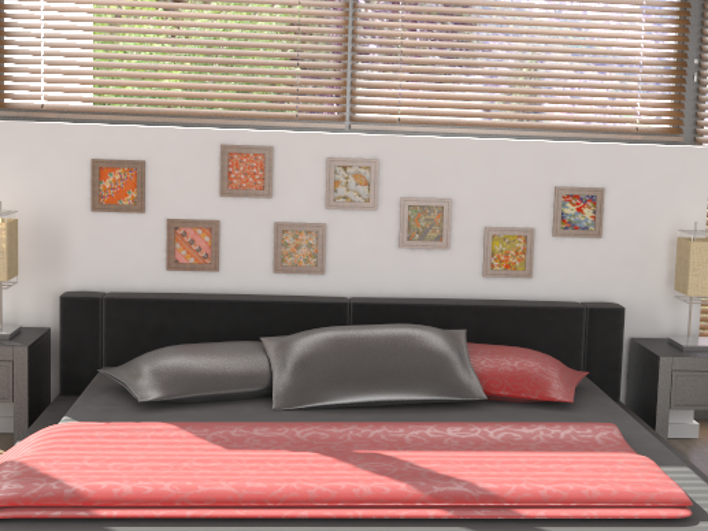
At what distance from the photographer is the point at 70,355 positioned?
4.60m

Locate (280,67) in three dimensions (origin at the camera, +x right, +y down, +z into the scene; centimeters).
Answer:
(-30, -81, 503)

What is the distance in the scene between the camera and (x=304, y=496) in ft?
9.57

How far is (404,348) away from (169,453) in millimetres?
1109

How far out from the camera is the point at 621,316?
469 centimetres

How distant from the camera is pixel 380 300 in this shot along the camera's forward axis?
15.3 feet

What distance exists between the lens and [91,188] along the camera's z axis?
4718 mm

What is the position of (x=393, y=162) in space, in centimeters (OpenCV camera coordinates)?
(16, -40, 476)

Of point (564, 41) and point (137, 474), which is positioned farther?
point (564, 41)

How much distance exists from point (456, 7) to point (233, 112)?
102 centimetres

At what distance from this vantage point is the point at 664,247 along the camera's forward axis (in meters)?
4.85

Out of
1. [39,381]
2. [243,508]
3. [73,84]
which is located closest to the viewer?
[243,508]

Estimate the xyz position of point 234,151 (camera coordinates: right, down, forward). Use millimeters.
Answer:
(-455, -440, 4720)

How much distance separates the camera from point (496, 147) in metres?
4.77

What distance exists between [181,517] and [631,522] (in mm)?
1075

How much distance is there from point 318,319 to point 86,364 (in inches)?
34.5

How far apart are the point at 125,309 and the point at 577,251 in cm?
178

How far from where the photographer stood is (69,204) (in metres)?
4.72

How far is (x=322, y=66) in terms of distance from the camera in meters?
4.98

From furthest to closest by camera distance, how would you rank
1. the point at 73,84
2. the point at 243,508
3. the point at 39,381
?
the point at 73,84 → the point at 39,381 → the point at 243,508

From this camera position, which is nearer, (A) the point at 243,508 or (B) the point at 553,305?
(A) the point at 243,508

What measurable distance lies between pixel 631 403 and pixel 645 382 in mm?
208

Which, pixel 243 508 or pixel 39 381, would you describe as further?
pixel 39 381
